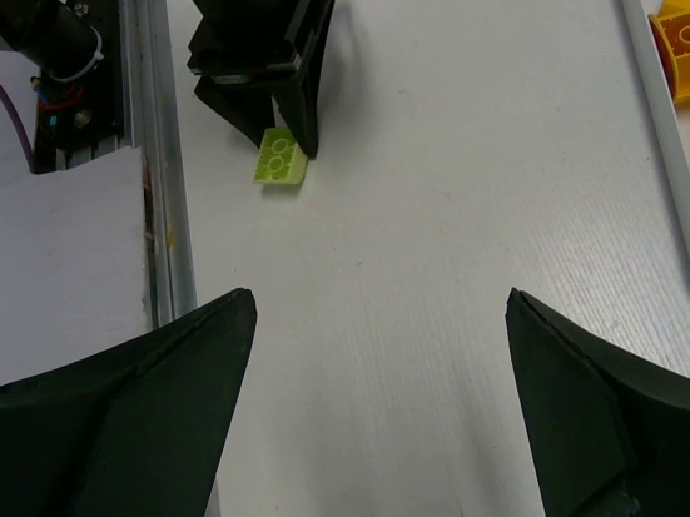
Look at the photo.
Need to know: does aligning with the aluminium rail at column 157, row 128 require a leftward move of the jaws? Yes.
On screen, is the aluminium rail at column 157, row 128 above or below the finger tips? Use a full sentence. The aluminium rail at column 157, row 128 appears above the finger tips in the camera image.
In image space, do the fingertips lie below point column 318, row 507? No.
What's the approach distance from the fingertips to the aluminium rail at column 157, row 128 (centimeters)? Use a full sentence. Looking down the gripper's axis, the fingertips are behind the aluminium rail at column 157, row 128 by 29.3 centimeters.
